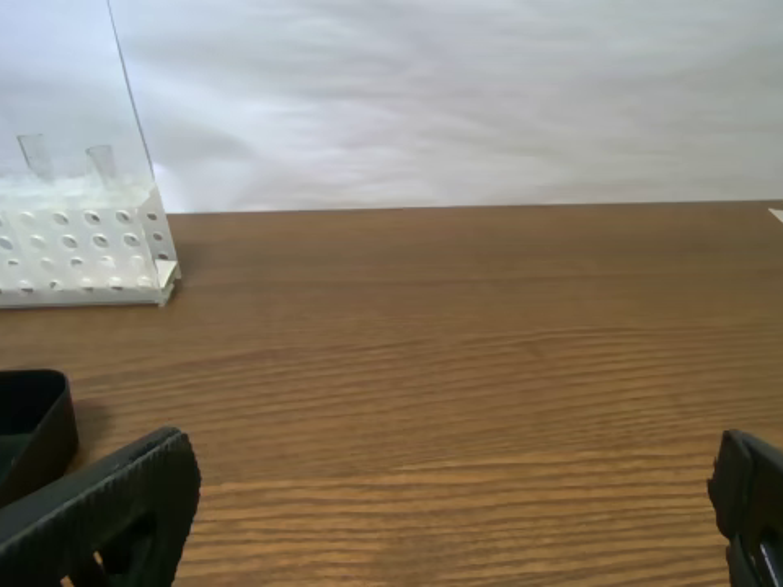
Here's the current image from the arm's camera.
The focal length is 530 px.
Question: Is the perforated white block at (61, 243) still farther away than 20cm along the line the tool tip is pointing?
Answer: yes

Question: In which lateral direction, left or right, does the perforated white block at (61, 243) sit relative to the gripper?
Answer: left

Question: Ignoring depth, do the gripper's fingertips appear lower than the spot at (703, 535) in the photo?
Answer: no

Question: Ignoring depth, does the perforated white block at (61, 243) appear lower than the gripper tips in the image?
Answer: no

